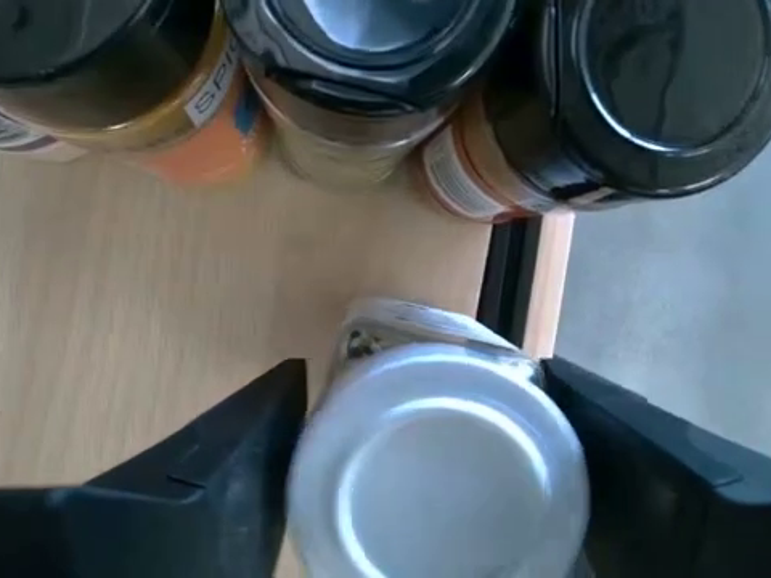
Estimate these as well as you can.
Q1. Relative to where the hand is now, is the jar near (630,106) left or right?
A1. right

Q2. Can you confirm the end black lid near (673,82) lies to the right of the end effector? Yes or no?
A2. Yes

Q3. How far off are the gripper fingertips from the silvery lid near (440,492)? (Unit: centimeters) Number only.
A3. 3.4

